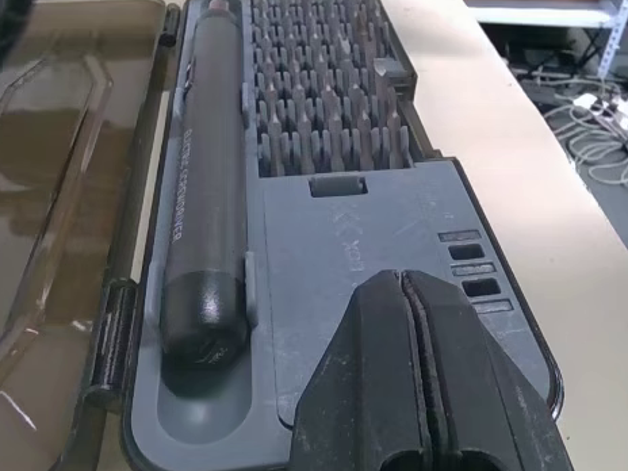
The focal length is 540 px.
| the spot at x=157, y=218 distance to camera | 13.0 centimetres |
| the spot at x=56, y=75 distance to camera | 20.4 centimetres |
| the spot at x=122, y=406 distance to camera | 10.5 centimetres |
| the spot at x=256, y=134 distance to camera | 15.8 centimetres |
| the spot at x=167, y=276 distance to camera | 11.5 centimetres |
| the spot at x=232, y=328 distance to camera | 10.7 centimetres |
